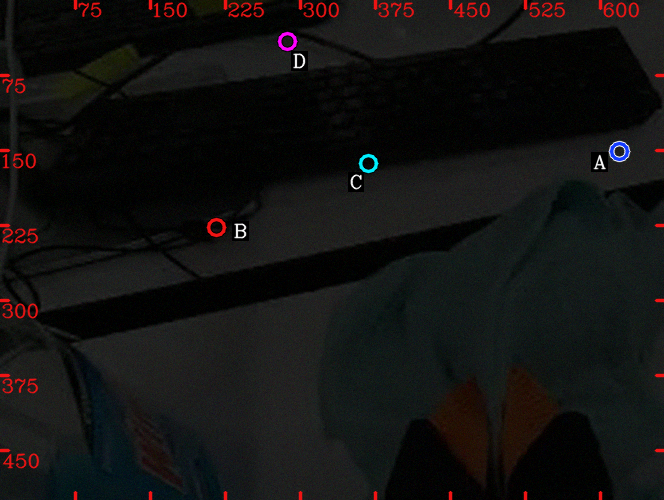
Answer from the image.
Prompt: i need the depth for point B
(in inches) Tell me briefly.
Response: It's 17.7 inches away.

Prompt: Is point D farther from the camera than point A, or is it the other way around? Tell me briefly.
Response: I think point D.

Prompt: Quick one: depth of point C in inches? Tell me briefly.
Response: About 18.1 inches from the camera.

